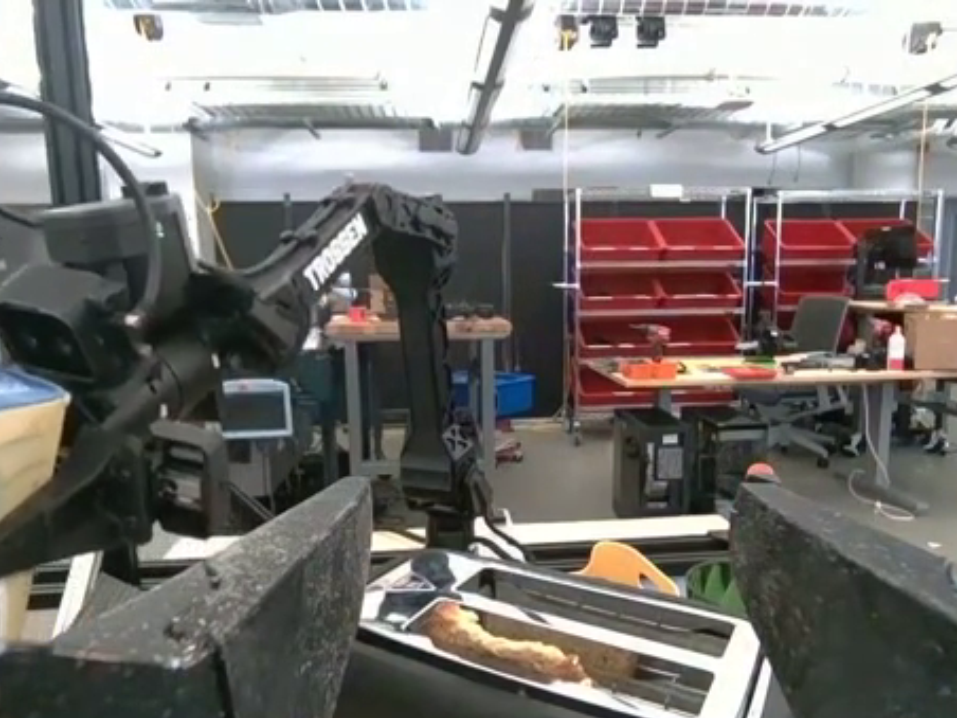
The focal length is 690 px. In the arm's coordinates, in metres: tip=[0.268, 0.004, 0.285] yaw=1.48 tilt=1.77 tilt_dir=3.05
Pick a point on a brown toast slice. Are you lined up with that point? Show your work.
Brown toast slice: pixel (509, 644)
Going straight down, the gripper lands: below the image
Error right in the image: about -0.002 m
Error up in the image: about 0.155 m
Image right, in the arm's axes = (cos(yaw), sin(yaw)) = (cos(1.48), sin(1.48)) = (0.091, 0.996)
Image up, in the arm's axes = (-sin(yaw), cos(yaw)) = (-0.996, 0.091)
Move = error right * image right + error up * image up = -0.002 * (0.091, 0.996) + 0.155 * (-0.996, 0.091) = (-0.155, 0.012) m
Target = tip + move = (0.268, 0.004) + (-0.155, 0.012) = (0.113, 0.016) m
Length of the move = sqrt((-0.155)^2 + 0.012^2) = 0.155 m
Lined up (within 0.02 m)? 0.155 >= 0.02, so no
